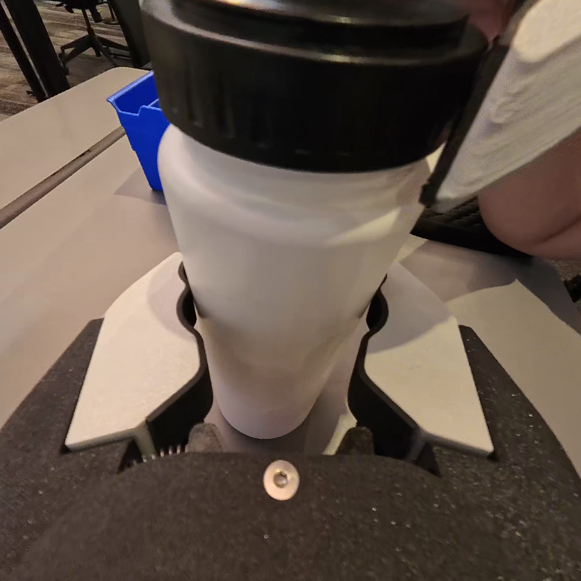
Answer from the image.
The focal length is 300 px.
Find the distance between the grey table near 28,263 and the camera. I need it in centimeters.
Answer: 26.7 centimeters.
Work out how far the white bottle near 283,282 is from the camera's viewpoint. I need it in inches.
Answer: 2.9 inches.
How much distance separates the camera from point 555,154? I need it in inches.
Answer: 8.7 inches.
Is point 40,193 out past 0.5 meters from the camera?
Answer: No.
